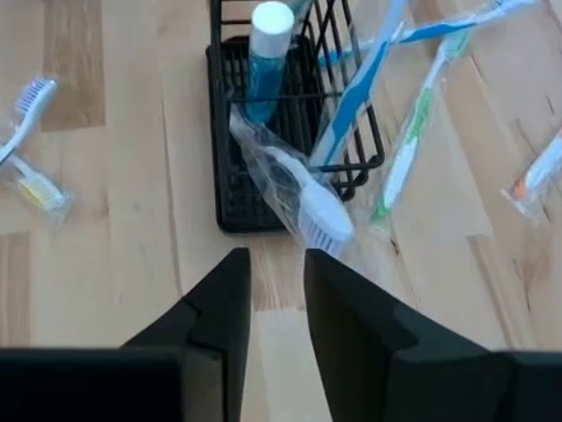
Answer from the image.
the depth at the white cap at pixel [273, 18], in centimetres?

21.9 centimetres.

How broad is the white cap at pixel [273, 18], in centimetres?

2.1 centimetres.

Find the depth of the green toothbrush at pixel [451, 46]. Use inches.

13.2 inches.

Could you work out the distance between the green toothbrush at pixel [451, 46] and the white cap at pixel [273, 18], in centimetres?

19.5 centimetres.

